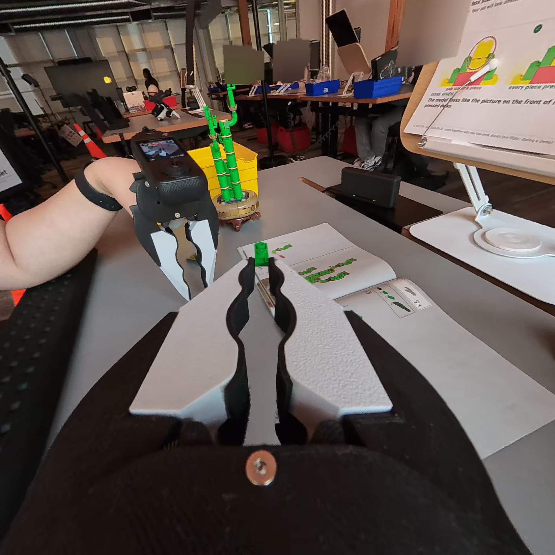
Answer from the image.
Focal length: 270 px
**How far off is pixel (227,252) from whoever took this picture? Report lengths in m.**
0.463 m

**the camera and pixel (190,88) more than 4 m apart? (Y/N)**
N

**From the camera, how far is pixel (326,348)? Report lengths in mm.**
81 mm

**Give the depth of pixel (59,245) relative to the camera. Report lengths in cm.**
36.0 cm

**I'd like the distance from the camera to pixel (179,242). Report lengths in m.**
0.516 m

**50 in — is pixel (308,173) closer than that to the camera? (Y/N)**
Y

